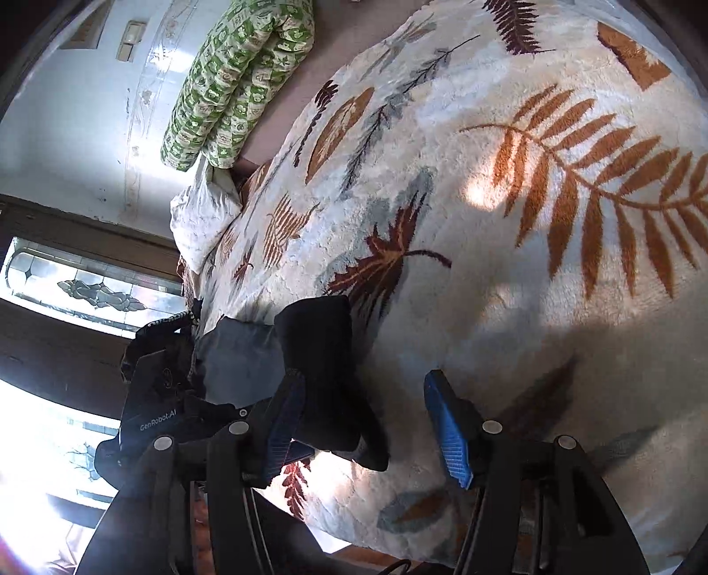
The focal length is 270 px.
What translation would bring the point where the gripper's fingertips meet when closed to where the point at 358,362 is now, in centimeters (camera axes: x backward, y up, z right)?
(-6.1, -0.5, -0.3)

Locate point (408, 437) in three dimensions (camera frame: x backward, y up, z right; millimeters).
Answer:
(-141, -76, 27)

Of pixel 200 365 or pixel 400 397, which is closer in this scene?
pixel 400 397

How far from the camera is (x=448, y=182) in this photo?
164 millimetres

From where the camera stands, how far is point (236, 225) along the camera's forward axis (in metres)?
0.672

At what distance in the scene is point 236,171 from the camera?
66.0cm

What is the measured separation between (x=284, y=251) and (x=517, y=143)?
0.289 metres

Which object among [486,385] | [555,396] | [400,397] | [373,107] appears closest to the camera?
[555,396]

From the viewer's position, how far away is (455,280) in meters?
0.143

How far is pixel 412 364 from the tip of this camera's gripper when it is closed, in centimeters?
3.6

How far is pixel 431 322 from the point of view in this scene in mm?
148

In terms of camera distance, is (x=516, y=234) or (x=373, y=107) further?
(x=373, y=107)

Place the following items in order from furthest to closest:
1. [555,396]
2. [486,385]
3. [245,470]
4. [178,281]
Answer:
[178,281], [486,385], [555,396], [245,470]

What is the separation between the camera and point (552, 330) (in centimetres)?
9.2

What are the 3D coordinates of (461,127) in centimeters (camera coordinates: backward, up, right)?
(-16.1, 13.1, 7.4)

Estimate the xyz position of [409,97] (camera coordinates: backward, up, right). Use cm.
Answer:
(-21.9, 21.4, 4.9)

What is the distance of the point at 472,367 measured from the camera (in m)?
0.119

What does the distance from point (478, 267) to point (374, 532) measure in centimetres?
19.5

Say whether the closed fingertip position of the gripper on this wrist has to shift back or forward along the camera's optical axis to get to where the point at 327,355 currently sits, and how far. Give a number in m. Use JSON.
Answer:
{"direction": "forward", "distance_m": 0.028}

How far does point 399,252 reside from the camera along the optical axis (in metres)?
0.187

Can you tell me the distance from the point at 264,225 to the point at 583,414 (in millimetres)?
510

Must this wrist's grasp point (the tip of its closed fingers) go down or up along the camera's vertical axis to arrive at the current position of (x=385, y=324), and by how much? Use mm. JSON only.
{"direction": "up", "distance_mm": 23}

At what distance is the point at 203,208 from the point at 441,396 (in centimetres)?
80.1

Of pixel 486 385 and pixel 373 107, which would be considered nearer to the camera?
pixel 486 385

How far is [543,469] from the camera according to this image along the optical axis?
0.190 feet

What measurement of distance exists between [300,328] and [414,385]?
0.249 ft

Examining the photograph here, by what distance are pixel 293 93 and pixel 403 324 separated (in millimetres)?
578
